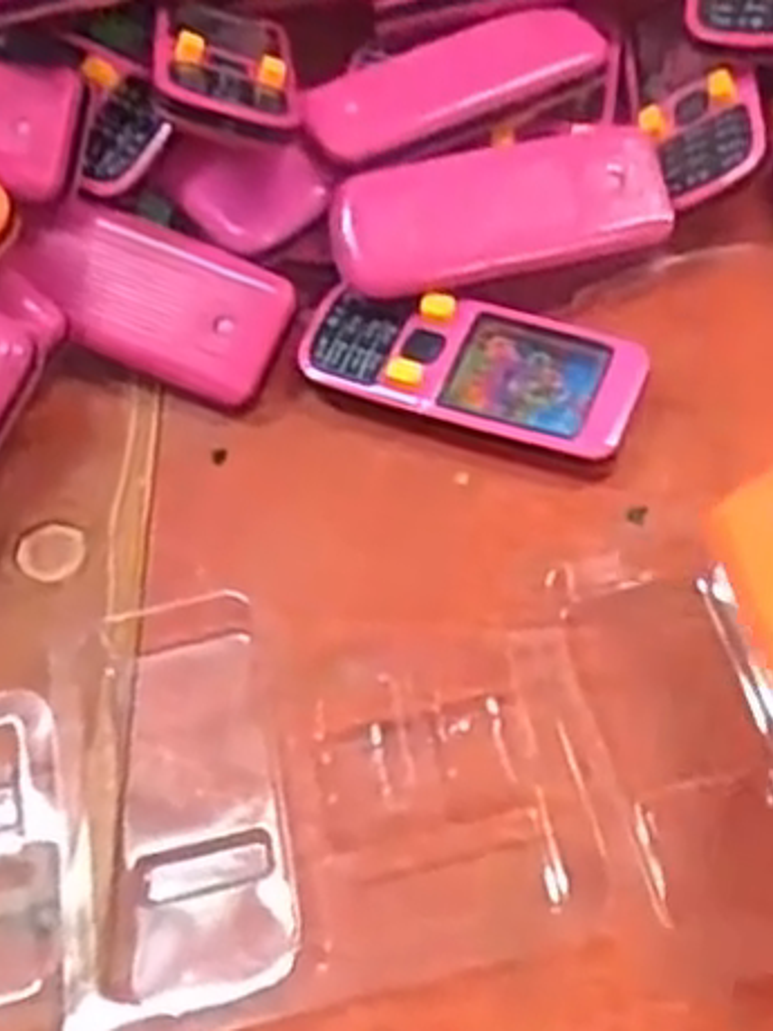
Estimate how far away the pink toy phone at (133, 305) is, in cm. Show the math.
Edge pixels: (14, 243), (275, 355)
Real size across the line of sight ≈ 8.8 cm
Apparent size = sqrt((275 - 14)^2 + (355 - 243)^2) = 284 px
Focal length ≈ 1430 px
Depth = focal length * real size / apparent size = 1430 * 8.8 / 284 = 44.3 cm
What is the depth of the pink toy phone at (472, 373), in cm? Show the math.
Edge pixels: (306, 323), (635, 408)
Real size across the line of sight ≈ 10.3 cm
Apparent size = sqrt((635 - 306)^2 + (408 - 323)^2) = 340 px
Depth = focal length * real size / apparent size = 1430 * 10.3 / 340 = 43.3 cm
